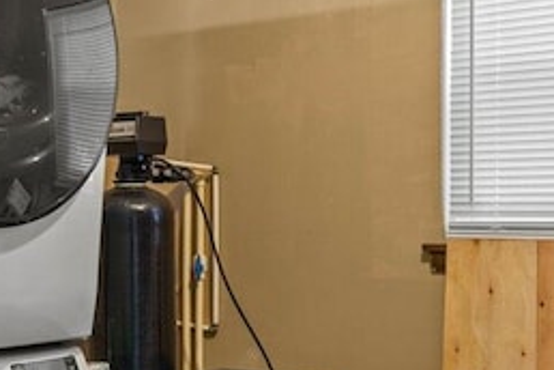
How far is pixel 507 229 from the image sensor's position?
2.68 metres

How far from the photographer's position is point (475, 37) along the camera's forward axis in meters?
2.76

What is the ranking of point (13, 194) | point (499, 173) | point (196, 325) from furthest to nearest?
point (196, 325) → point (499, 173) → point (13, 194)

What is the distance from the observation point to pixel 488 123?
273cm

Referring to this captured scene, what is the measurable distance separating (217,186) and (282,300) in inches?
18.3

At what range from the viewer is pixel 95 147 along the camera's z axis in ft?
6.23

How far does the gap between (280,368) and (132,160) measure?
851mm

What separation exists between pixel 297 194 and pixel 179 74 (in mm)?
673

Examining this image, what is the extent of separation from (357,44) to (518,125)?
0.59 meters

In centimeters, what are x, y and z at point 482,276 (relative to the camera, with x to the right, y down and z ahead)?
(57, 26, 261)

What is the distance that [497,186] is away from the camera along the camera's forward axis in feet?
8.87

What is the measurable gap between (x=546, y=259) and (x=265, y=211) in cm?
98

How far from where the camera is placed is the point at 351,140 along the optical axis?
2973 mm

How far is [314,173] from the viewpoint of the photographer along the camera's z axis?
304cm

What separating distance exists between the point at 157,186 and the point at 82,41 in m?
1.41

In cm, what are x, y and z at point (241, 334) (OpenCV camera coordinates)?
(-12, 52, 317)

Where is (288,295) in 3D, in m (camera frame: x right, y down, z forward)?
(0.04, 0.37, 3.07)

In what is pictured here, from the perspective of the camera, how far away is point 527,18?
269 cm

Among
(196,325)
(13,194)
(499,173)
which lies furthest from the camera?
(196,325)

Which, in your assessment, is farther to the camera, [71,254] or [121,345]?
[121,345]

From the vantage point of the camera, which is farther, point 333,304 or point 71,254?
point 333,304

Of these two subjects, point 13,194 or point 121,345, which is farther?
point 121,345

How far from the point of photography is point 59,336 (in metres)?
1.89
